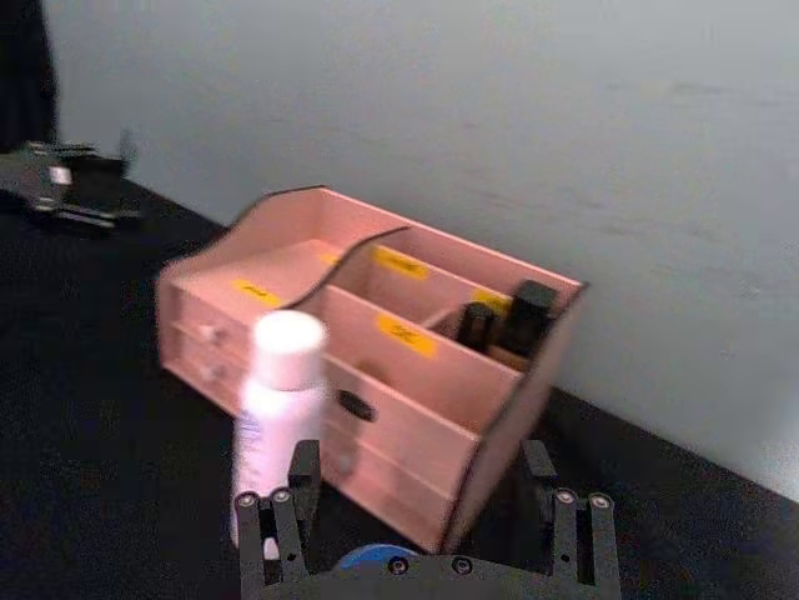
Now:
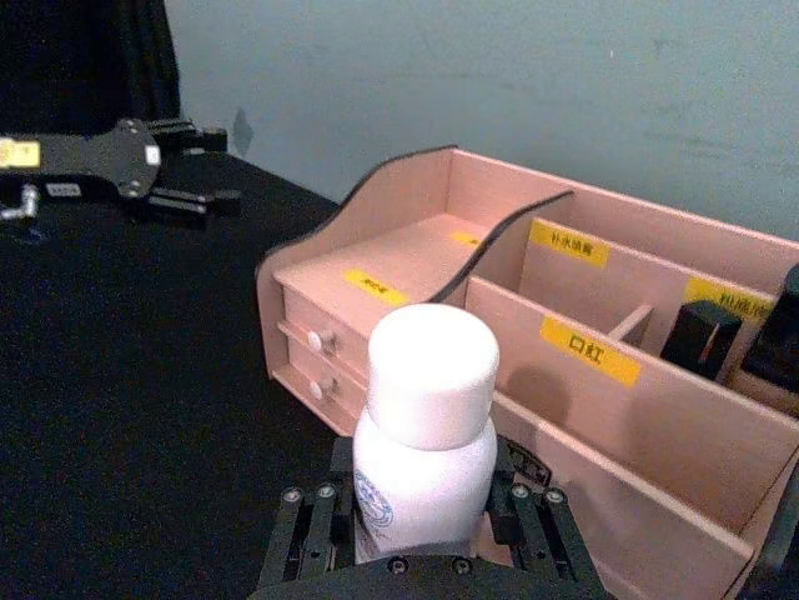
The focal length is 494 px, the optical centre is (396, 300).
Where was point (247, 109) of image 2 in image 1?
[134, 132]
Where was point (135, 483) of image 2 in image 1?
[49, 447]
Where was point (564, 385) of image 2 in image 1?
[391, 360]
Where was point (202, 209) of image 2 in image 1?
[109, 224]
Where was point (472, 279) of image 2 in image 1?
[329, 287]
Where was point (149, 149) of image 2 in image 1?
[58, 170]
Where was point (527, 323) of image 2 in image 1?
[366, 317]
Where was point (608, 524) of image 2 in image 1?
[407, 437]
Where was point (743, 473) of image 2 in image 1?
[491, 406]
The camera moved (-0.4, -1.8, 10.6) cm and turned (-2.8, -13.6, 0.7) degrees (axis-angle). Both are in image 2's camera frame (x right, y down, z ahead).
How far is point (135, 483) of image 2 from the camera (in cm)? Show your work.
Same point in image 1: (49, 447)
Lens distortion: small
With the camera's turn undone = (49, 447) rotated by (2.8, 13.6, -0.7) degrees = (206, 408)
Shift in y = 408 - 483 = -75 px
Pixels from centre = 408 - 300 = 108 px
Depth = (focal length × move down - pixels from centre × move ahead) / shift = (494 × (-1.8) - 108 × 10.6) / (-75) = (-889.2 - 1144.8) / (-75) = -2034 / (-75) = 27.1 cm
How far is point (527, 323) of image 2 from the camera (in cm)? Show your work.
Same point in image 1: (366, 317)
Lens distortion: small
With the camera's turn undone = (366, 317) rotated by (2.8, 13.6, -0.7) degrees = (484, 292)
Shift in x = 484 - 527 = -43 px
Pixels from centre = 484 - 396 = 88 px
Depth = (focal length × move right - pixels from centre × move ahead) / shift = (494 × (-0.4) - 88 × 10.6) / (-43) = (-197.6 - 932.8) / (-43) = -1130.4 / (-43) = 26.3 cm
